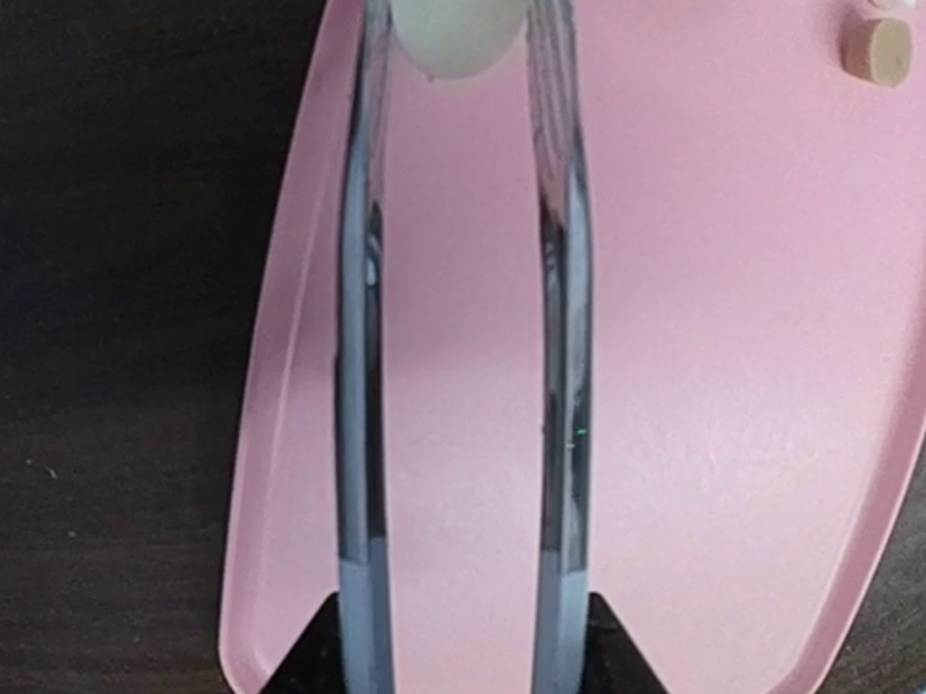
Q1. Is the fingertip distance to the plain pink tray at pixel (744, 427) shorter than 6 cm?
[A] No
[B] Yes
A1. A

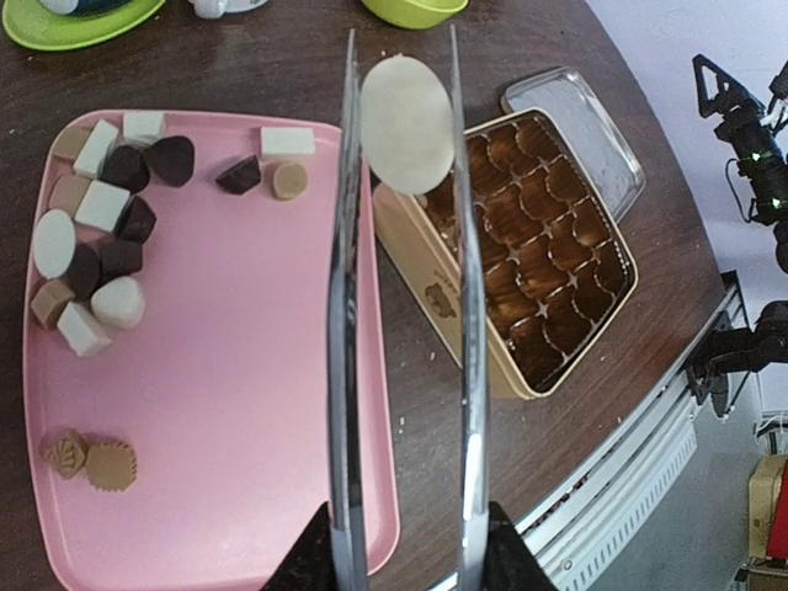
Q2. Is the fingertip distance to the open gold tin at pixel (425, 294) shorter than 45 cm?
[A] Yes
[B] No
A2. A

